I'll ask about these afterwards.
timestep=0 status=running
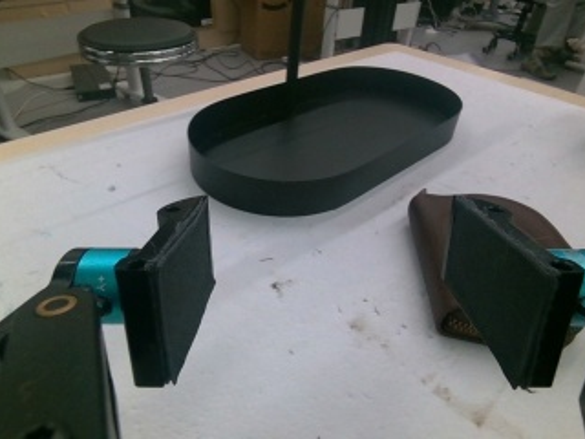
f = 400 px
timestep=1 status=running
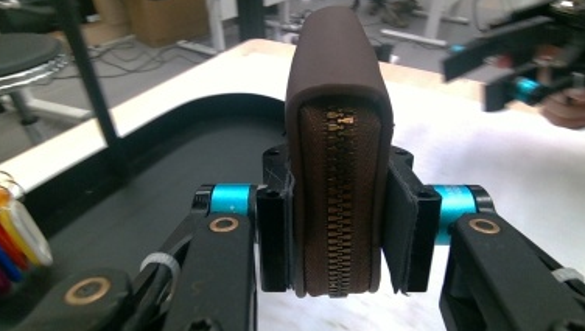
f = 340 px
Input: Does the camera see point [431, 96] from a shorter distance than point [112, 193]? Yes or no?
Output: no
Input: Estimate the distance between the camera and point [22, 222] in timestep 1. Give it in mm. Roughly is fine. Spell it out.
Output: one hundred ninety-nine millimetres
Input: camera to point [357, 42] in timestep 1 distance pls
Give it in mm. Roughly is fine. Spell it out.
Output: ninety-six millimetres
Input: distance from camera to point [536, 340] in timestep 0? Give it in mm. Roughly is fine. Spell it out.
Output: seventy-three millimetres
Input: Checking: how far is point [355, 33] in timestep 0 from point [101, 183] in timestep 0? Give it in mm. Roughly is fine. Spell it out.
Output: two thousand two hundred thirty-eight millimetres
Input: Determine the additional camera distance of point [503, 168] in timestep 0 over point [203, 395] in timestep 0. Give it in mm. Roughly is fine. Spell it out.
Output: one hundred eighty millimetres
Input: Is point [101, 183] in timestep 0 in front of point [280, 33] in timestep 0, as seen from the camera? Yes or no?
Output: yes
